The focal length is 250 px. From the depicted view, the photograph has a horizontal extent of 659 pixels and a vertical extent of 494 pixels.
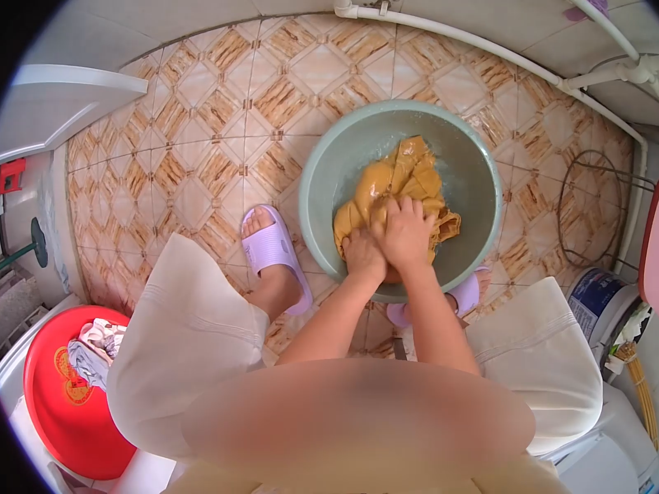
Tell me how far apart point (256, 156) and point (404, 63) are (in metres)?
0.369

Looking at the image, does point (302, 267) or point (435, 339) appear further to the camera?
point (302, 267)

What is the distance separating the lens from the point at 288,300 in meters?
0.517

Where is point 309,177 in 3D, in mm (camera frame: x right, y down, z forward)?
(-33, -108, 385)

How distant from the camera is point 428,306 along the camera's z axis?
0.331 m

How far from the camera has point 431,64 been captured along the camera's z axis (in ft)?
1.295

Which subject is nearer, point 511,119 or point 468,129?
point 468,129

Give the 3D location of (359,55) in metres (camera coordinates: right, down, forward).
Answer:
(0.049, -0.397, 0.409)

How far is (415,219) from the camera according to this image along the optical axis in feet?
1.329

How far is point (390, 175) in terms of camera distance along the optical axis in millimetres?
459

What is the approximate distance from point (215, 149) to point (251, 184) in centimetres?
12.7

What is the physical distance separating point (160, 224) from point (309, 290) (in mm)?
458

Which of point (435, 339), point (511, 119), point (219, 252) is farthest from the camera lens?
point (219, 252)

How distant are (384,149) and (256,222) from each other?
301 mm

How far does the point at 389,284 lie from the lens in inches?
18.37

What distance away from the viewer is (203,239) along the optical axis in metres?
0.587

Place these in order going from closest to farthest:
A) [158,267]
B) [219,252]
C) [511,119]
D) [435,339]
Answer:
[158,267] < [435,339] < [511,119] < [219,252]

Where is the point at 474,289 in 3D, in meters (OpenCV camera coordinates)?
(0.326, 0.096, 0.498)

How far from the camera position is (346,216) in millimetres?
476

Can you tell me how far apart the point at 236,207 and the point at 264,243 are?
0.401 ft

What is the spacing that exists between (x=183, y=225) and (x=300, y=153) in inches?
13.97

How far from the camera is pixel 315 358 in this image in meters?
0.304

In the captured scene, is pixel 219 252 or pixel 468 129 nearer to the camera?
pixel 468 129
